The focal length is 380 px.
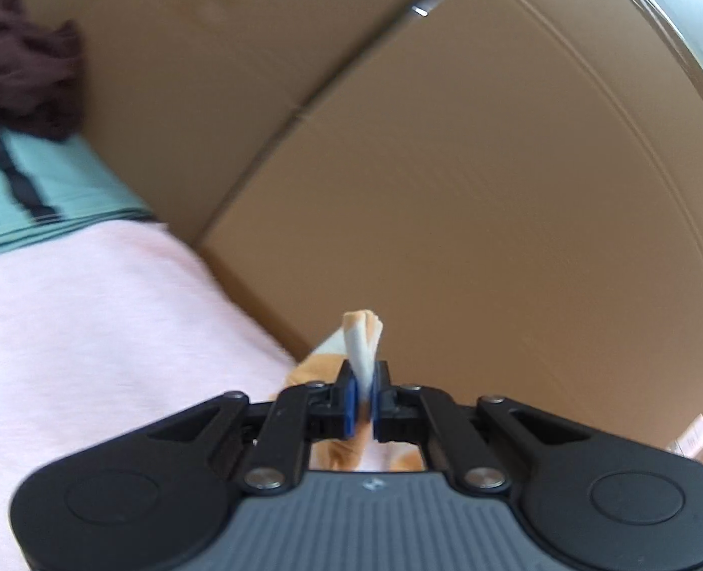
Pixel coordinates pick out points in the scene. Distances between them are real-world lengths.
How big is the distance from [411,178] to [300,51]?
0.540 ft

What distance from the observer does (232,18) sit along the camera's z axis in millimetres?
291

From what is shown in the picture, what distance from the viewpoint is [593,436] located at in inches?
2.56

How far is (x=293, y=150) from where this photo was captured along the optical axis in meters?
0.295

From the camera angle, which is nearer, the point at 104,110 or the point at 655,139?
the point at 655,139

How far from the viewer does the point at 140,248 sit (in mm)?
281

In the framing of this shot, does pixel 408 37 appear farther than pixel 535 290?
No

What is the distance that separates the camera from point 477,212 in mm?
291

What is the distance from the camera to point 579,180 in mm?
271

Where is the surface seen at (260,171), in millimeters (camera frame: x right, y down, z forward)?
(-78, -96, 303)

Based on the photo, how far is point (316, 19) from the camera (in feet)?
0.945

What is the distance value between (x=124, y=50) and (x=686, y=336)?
71.1 cm

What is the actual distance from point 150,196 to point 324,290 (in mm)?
218

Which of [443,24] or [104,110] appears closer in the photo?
[443,24]

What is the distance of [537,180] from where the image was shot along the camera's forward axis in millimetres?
277

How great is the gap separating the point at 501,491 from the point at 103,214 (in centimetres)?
35.9

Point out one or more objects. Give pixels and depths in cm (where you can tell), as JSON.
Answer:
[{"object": "pink blanket", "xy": [89, 320], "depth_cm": 19.6}, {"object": "teal garment", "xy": [64, 179], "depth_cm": 27.3}, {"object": "striped cloth", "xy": [363, 341], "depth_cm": 13.3}, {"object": "dark maroon garment", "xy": [18, 69]}]

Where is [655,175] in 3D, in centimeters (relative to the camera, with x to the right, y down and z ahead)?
(28.7, -10.4, 25.7)
